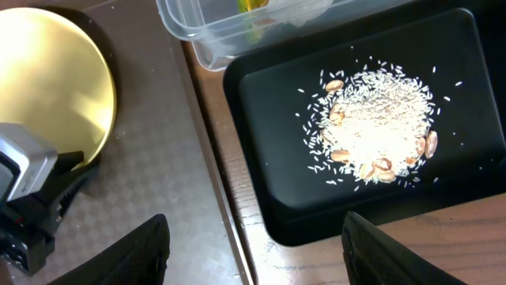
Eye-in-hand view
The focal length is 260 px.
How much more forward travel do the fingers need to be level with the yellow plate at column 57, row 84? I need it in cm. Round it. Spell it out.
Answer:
Twenty-one centimetres.
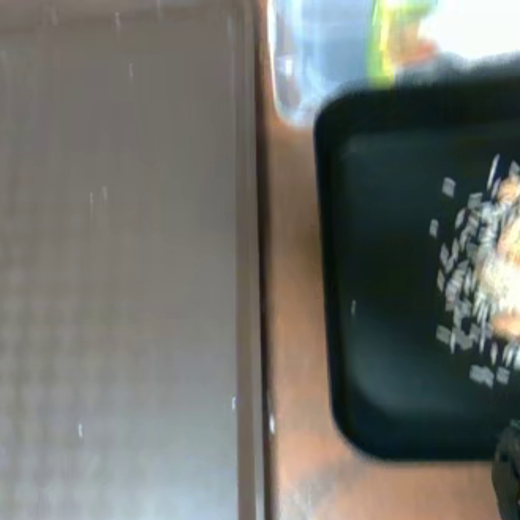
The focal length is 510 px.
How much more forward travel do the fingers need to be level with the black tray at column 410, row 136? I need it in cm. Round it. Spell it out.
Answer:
Twenty-three centimetres.
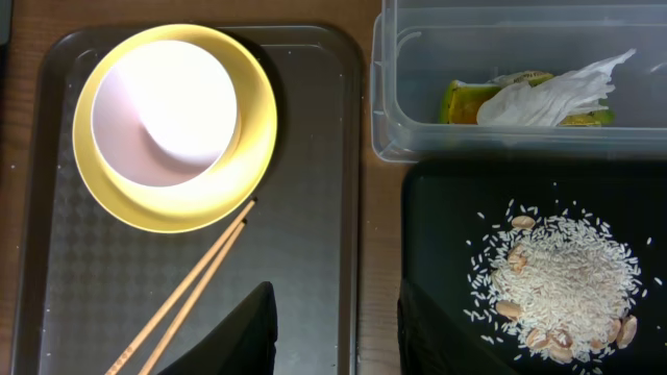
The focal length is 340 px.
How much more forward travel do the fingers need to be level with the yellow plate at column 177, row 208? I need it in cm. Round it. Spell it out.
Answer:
Twenty centimetres.
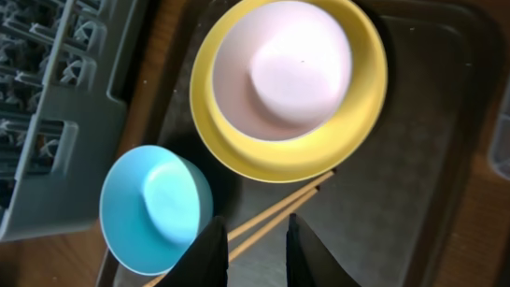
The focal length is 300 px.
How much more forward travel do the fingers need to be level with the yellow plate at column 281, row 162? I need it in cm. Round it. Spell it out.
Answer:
Eighteen centimetres.
